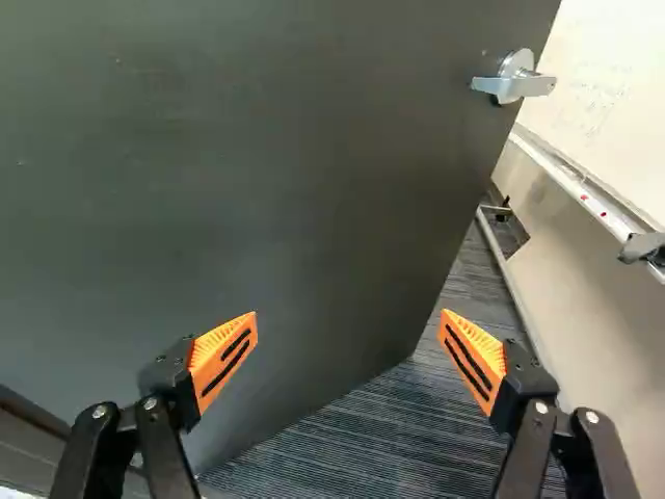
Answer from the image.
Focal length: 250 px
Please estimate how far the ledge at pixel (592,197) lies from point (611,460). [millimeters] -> 1070
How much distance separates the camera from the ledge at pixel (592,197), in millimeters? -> 806
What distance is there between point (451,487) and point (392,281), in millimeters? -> 688
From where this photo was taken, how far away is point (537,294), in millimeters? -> 1202
